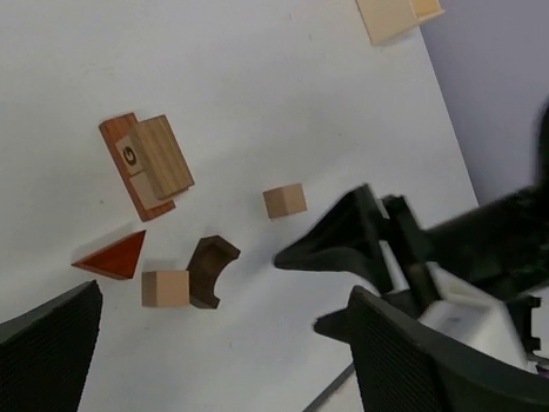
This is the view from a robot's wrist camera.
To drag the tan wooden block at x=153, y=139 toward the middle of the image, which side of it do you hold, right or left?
right
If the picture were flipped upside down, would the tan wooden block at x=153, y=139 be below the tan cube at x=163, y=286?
yes
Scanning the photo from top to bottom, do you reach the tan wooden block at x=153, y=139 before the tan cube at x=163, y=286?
yes
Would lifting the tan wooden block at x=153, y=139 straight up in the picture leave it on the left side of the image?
yes
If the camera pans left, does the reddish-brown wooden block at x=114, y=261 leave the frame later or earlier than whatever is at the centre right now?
later
